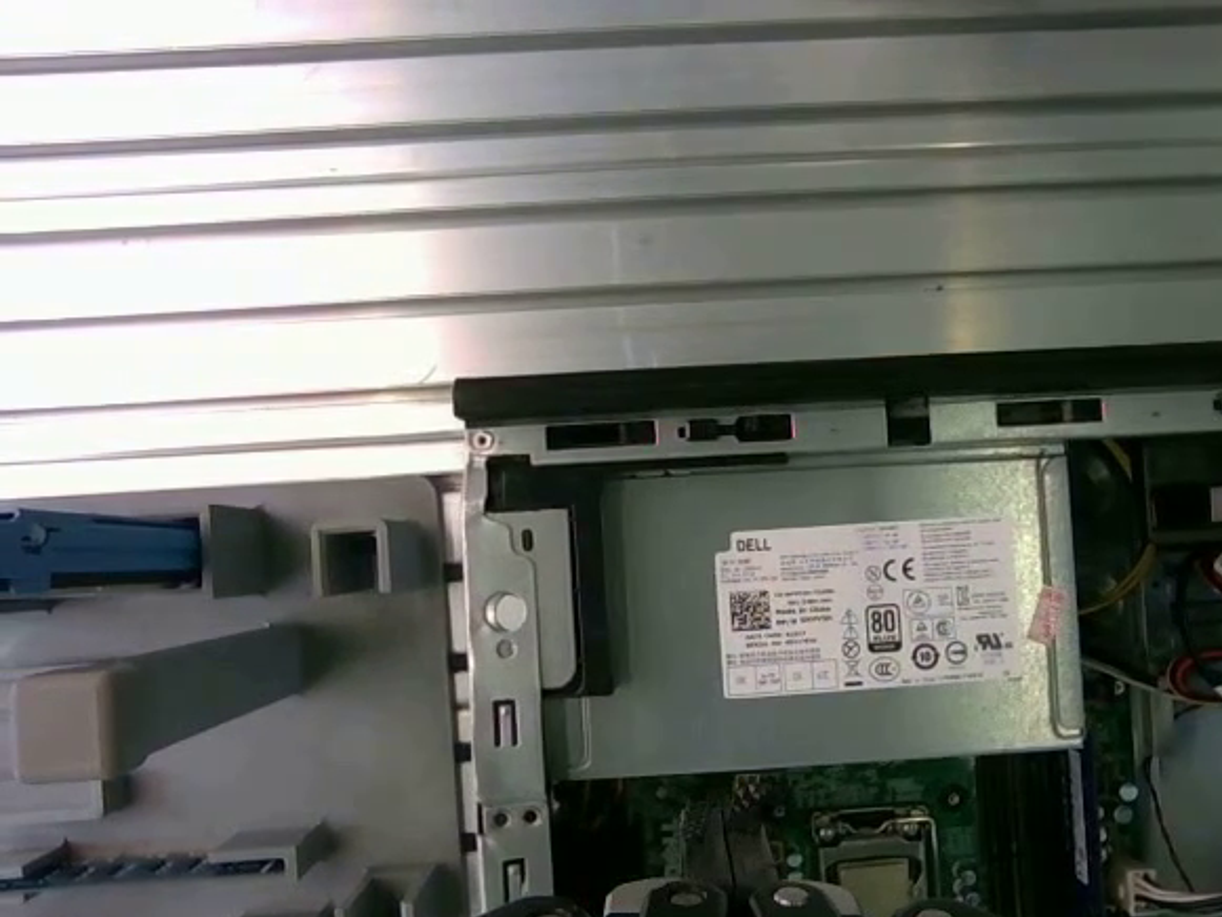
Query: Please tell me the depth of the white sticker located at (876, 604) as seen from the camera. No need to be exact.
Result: I'd say 21 centimeters.
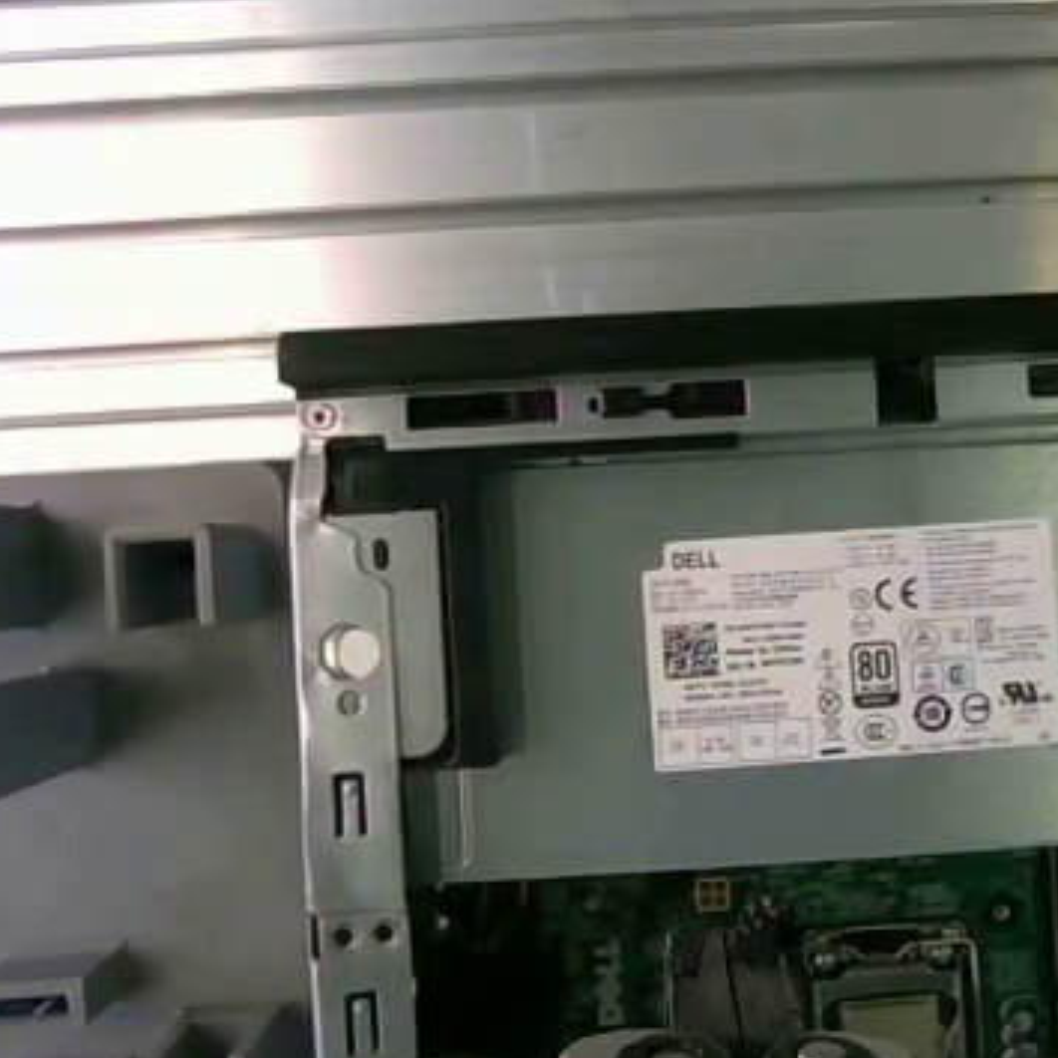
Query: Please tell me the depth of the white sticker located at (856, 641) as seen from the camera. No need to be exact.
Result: I'd say 22 centimeters.
